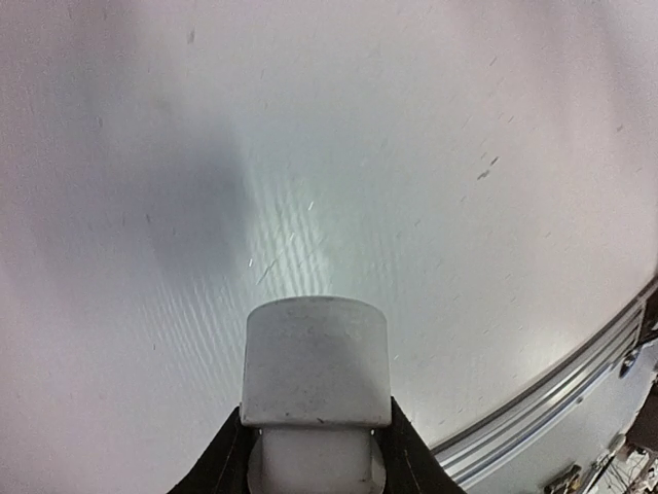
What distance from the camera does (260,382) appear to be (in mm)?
72

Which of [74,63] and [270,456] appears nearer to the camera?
[270,456]

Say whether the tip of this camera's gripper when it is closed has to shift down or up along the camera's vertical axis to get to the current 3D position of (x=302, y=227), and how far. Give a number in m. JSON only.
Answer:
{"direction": "up", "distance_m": 0.058}

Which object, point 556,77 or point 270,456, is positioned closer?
point 270,456

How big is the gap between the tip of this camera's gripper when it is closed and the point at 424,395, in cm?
17.6

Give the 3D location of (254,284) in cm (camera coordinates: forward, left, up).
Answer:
(17.3, 3.3, -2.2)

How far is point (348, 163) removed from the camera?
0.172 meters

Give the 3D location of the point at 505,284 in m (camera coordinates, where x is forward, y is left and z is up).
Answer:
(0.235, -0.138, -0.032)

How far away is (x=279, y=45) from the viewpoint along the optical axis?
0.480 ft

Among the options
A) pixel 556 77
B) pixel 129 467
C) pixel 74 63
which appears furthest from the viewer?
pixel 556 77

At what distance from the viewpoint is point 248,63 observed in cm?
14.4

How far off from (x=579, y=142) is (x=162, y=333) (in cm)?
33.2

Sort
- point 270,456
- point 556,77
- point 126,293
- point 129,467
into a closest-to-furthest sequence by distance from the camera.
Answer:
point 270,456
point 126,293
point 129,467
point 556,77

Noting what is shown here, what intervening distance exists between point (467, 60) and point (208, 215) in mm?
172

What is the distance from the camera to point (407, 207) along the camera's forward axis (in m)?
0.190

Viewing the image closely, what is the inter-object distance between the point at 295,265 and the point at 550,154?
20.7 cm

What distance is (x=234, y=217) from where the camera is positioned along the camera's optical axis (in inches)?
6.37

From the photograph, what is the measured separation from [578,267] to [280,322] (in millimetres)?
321

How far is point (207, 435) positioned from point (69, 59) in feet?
0.726

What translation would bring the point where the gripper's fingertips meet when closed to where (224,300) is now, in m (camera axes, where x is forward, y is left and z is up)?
(0.077, 0.049, 0.022)

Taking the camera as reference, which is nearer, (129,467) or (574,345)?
(129,467)

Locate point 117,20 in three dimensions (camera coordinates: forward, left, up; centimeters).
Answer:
(11.9, 9.2, 10.0)

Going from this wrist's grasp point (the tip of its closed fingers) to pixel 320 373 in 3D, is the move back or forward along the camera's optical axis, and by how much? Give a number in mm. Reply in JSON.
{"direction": "back", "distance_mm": 23}

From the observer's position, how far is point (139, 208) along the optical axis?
146mm

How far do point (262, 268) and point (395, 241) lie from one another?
0.075 meters

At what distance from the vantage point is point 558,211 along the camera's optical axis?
23.9 centimetres

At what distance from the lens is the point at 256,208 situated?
16.4 centimetres
